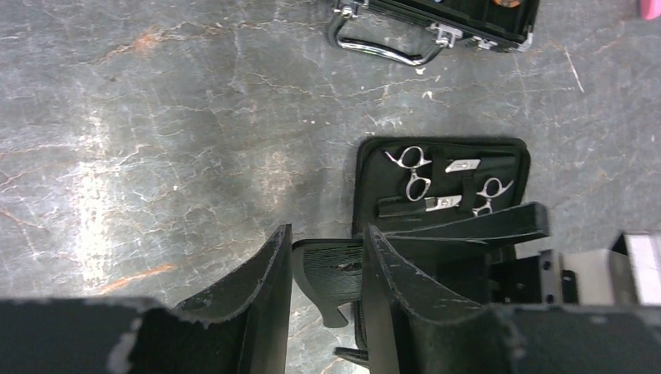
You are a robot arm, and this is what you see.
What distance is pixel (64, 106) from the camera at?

~23 cm

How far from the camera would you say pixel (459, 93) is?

~36 cm

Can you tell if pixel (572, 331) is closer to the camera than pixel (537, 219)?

Yes

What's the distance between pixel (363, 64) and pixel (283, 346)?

~27 cm

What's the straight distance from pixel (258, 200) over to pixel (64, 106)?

~15 cm

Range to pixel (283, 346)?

~9 cm

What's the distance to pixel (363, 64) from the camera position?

~31 cm

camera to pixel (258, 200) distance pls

~30 cm

